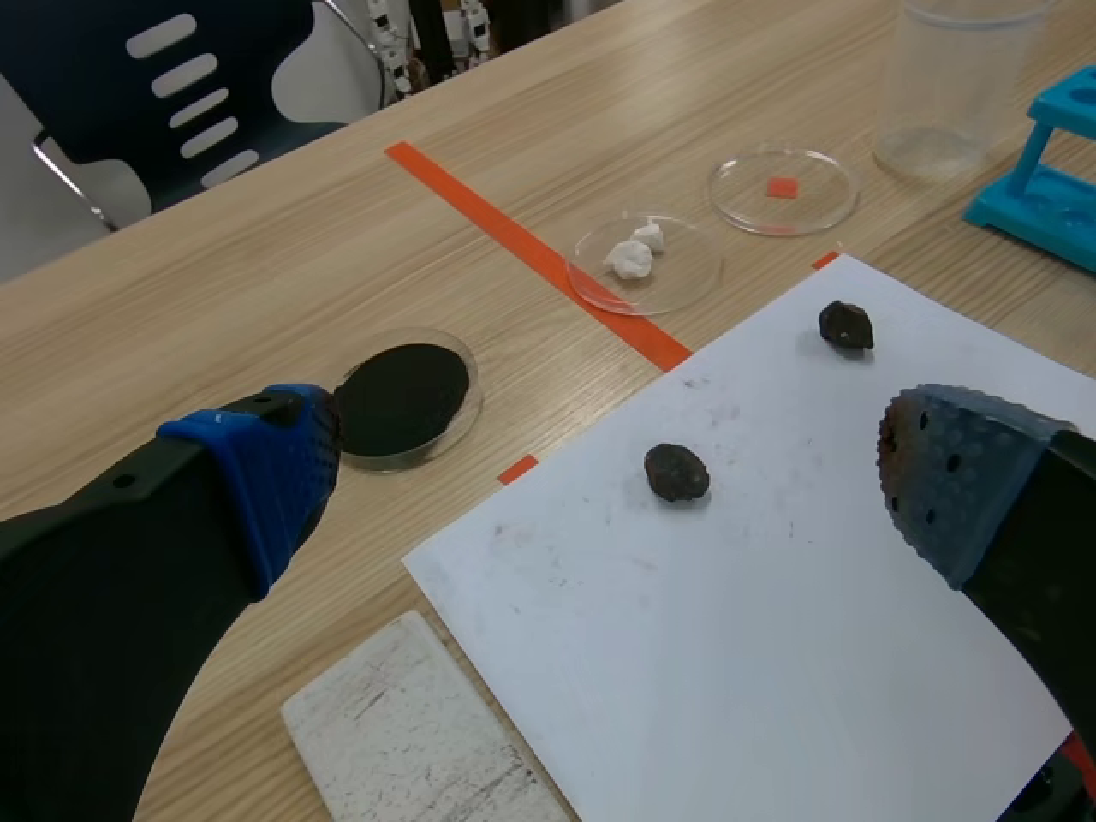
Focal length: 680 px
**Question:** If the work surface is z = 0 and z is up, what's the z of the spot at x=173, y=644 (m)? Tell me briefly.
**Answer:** The spot at x=173, y=644 is 0.191 metres above the work surface.

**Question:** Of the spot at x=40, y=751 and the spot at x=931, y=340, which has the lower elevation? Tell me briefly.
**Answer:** Of the spot at x=40, y=751 and the spot at x=931, y=340, the spot at x=931, y=340 is lower.

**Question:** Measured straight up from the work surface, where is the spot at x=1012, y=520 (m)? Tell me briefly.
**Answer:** The spot at x=1012, y=520 is 0.182 metres above the work surface.

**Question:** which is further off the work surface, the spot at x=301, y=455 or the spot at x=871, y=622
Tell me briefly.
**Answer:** Of the spot at x=301, y=455 and the spot at x=871, y=622, the spot at x=301, y=455 is higher.

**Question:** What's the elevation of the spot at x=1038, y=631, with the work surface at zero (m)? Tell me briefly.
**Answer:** The spot at x=1038, y=631 is 0.176 metres above the work surface.

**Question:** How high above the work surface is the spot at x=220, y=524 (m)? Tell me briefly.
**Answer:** Measured up from the work surface, the spot at x=220, y=524 is at 0.192 metres.

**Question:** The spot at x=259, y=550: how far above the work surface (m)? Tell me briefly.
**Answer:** The spot at x=259, y=550 is 0.184 metres above the work surface.

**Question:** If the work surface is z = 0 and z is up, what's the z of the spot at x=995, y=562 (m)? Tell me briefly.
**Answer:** Measured up from the work surface, the spot at x=995, y=562 is at 0.176 metres.

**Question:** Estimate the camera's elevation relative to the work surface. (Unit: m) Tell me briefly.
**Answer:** The lens's height over the work surface is 0.262 metres.

